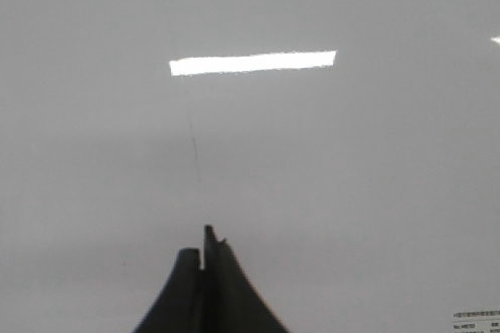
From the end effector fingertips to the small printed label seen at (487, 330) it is 28.0 cm.
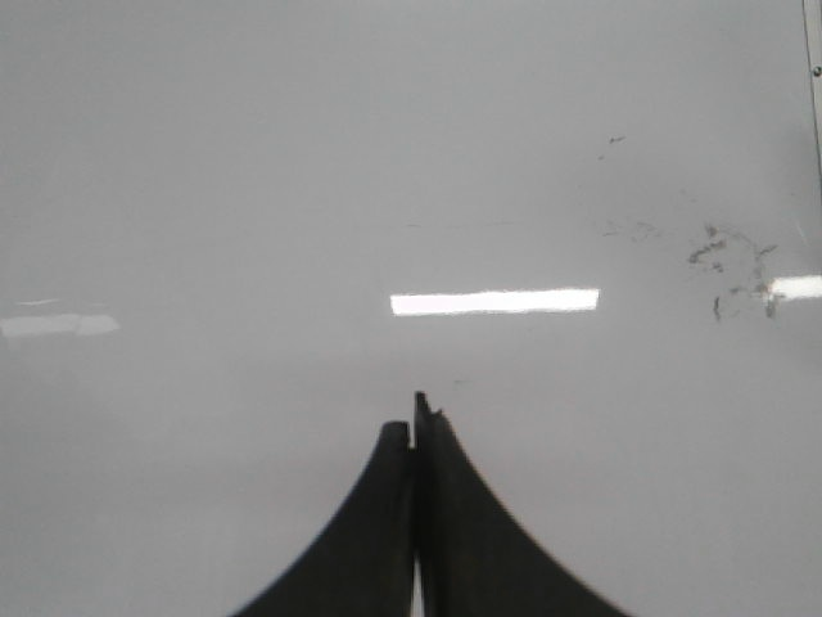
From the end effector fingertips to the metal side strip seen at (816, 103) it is 40.1 cm.
